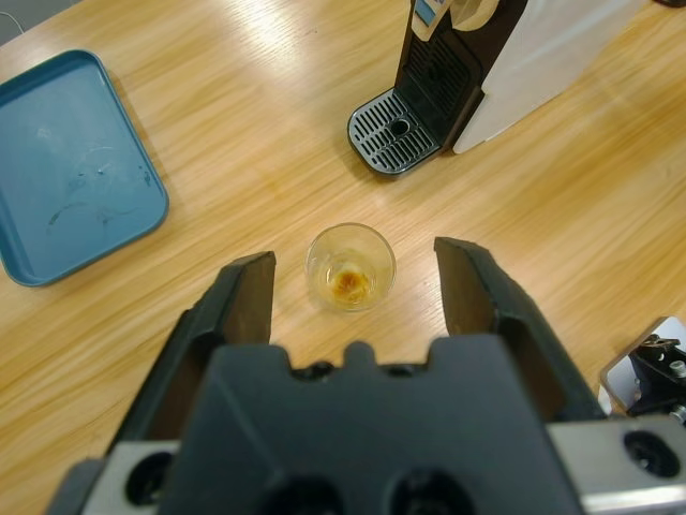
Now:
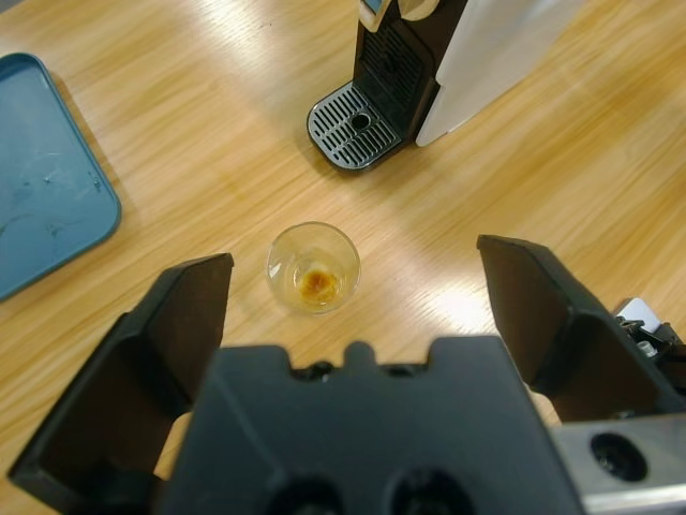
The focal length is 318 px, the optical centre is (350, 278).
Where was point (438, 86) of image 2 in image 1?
[483, 94]
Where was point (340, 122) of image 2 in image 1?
[379, 128]
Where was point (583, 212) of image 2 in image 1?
[621, 226]
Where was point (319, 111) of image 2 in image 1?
[360, 116]
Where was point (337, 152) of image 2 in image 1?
[375, 157]
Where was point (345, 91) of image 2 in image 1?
[386, 98]
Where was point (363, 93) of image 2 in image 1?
[404, 100]
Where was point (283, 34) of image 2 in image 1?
[328, 41]
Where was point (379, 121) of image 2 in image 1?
[418, 128]
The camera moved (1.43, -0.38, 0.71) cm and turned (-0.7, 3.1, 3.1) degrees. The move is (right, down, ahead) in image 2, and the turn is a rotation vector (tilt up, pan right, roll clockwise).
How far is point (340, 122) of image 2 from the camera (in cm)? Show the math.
Same point in image 1: (379, 128)
Lens distortion: small
Without the rotation = (379, 128) rotated by (0.7, -3.1, -3.1) degrees = (354, 123)
Shift in x = 354 - 340 = 14 px
Pixels from centre = 354 - 350 = 4 px
Depth = (focal length * move right - pixels from centre * move ahead) / shift = (318 * 1.43 - 4 * 0.71) / 14 = (454.74 - 2.84) / 14 = 451.9 / 14 = 32.3 cm
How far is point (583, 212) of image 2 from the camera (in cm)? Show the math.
Same point in image 1: (621, 226)
Lens distortion: small
Without the rotation = (621, 226) rotated by (0.7, -3.1, -3.1) degrees = (590, 211)
Shift in x = 590 - 583 = 7 px, too small to triangulate
Depth by eye: about 36.1 cm
